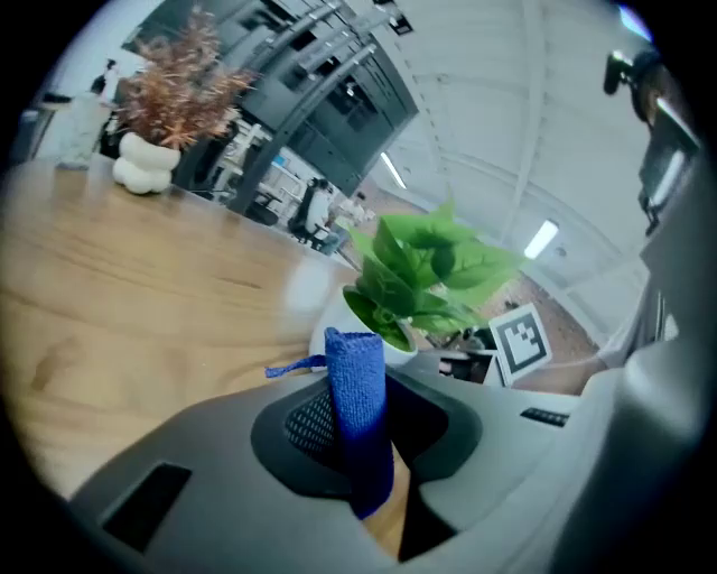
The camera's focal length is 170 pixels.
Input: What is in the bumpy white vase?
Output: A reddish-brown, branching plant is in the bumpy white vase.
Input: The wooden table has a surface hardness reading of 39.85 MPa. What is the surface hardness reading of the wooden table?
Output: 39.85 MPa
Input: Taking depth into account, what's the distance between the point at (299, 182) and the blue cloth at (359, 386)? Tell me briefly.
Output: It's about 3.35m.
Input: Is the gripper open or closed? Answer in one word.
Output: Closed
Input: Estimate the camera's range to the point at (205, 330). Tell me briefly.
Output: I'd say 0.11m.
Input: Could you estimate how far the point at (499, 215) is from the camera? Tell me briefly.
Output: Somewhere near 2.46m.
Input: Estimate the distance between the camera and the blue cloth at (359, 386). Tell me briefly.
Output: Estimated at 0.07m.
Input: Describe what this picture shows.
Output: A gripper holds a rolled blue cloth over a wooden table with potted plants, in a large room with a white ceiling and work areas in the background.
